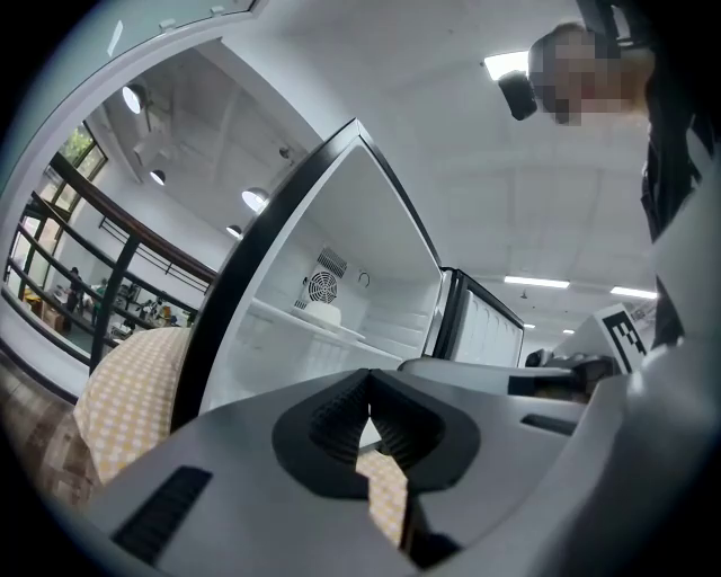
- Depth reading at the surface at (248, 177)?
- 2294 mm or so.
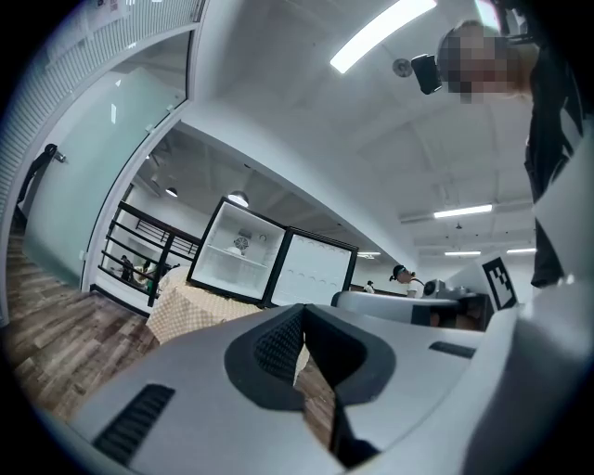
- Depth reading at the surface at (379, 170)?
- 2696 mm or so.
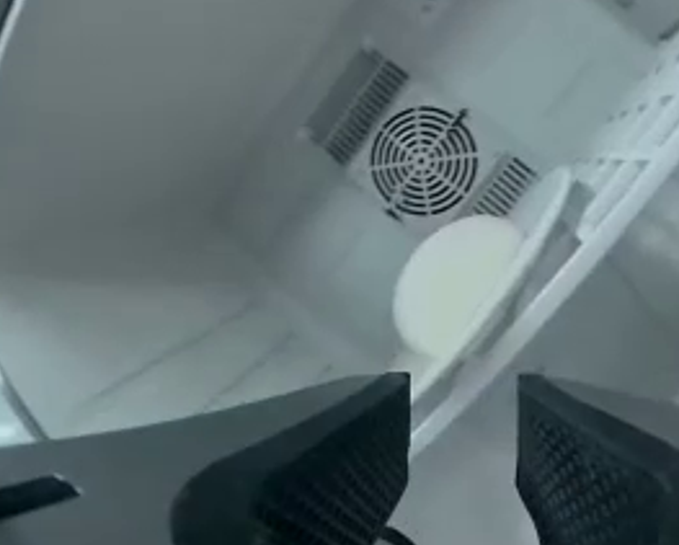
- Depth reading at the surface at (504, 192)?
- 259 mm or so.
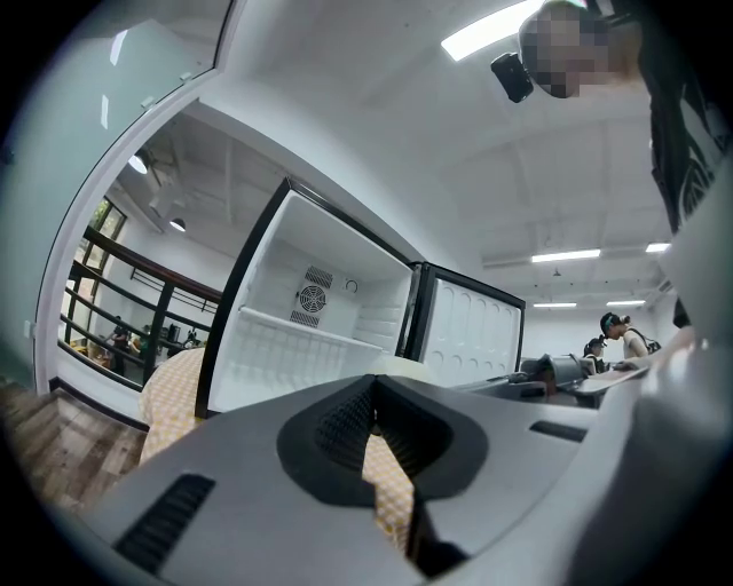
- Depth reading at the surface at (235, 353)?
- 380 mm or so.
